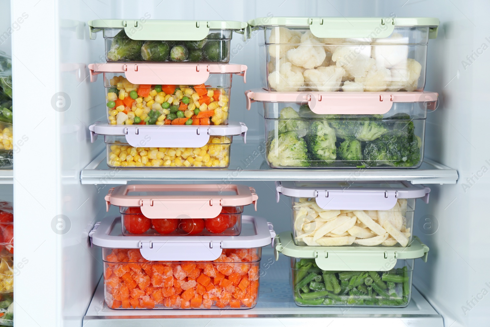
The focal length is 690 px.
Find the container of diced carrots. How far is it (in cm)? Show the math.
Position in the image: (181, 268)
Opposite edges: (105, 268), (259, 267)
Size in the image = √((259 - 105)² + (268 - 267)²) = 154 px
Physical size ≈ 19.3 cm
Depth = focal length · physical size / size in the image = 690 · 19.3 / 154 = 86.5 cm
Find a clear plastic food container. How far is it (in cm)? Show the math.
Position in the image: (345, 52)
Opposite edges: (263, 54), (426, 52)
Size in the image = √((426 - 263)² + (54 - 52)²) = 163 px
Physical size ≈ 19.9 cm
Depth = focal length · physical size / size in the image = 690 · 19.9 / 163 = 84.2 cm
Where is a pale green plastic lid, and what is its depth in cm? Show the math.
Position in the image: (348, 24)
Opposite edges: (248, 23), (438, 26)
Size in the image = √((438 - 248)² + (26 - 23)²) = 190 px
Physical size ≈ 22.8 cm
Depth = focal length · physical size / size in the image = 690 · 22.8 / 190 = 82.8 cm
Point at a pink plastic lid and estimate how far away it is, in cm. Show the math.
Position in the image: (342, 100)
Opposite edges: (246, 99), (435, 102)
Size in the image = √((435 - 246)² + (102 - 99)²) = 189 px
Physical size ≈ 22.7 cm
Depth = focal length · physical size / size in the image = 690 · 22.7 / 189 = 82.9 cm
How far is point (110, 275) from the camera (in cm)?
86.1
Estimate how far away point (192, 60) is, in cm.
85.9
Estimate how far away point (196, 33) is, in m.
0.831
